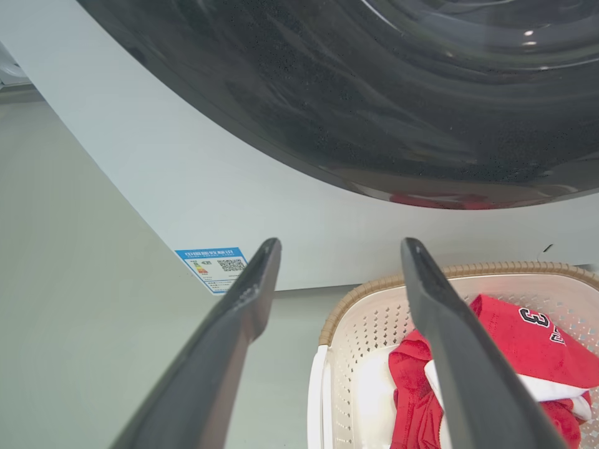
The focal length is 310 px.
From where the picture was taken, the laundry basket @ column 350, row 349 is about 12.4in away.
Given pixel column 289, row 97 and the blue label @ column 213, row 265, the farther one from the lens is the blue label @ column 213, row 265.
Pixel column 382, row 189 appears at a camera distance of 8.7in.
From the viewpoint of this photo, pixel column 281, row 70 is 7.1in away.
